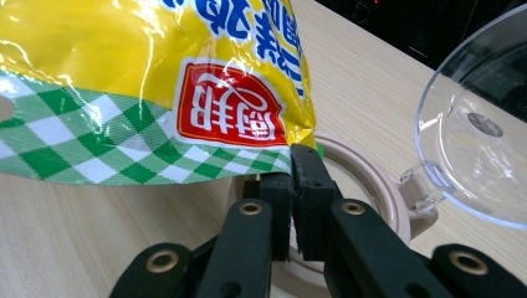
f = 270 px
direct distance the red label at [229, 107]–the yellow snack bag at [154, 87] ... 1 in.
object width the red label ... 1 in.
